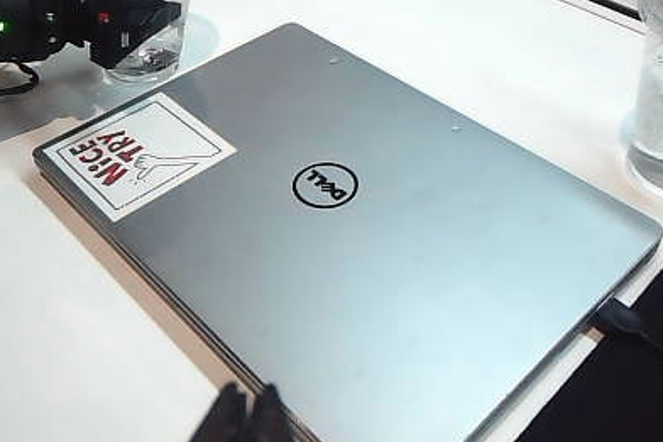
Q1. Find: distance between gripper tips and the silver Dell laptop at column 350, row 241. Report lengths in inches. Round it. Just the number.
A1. 13

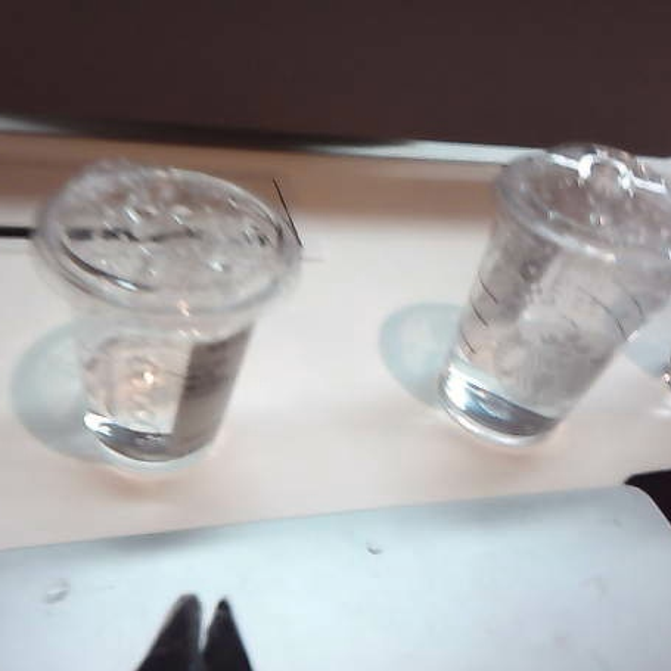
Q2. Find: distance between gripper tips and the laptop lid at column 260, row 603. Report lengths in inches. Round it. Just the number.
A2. 6

